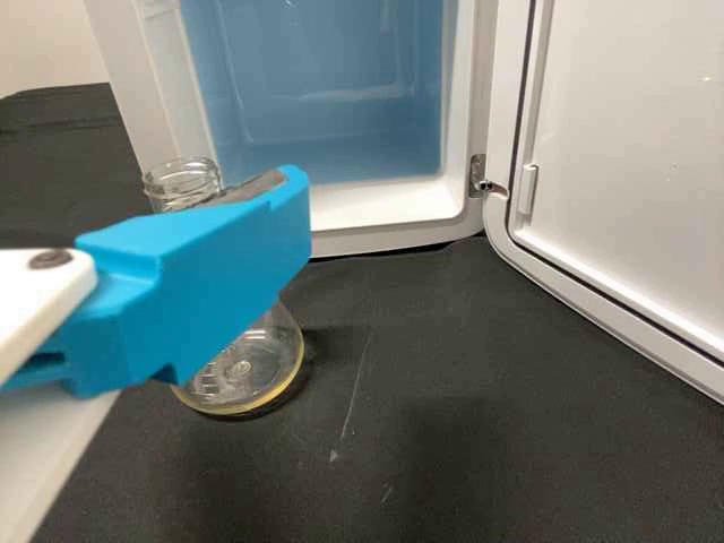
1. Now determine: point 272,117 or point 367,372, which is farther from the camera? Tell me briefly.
Probably point 272,117.
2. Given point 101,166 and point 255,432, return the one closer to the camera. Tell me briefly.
Pretty sure it's point 255,432.
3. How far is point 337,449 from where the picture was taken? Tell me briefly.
It's roughly 26.2 cm from the lens.
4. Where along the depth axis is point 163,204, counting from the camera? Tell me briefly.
I'd say 23.8 cm.
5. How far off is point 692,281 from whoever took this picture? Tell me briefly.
I'd estimate 25.6 cm.
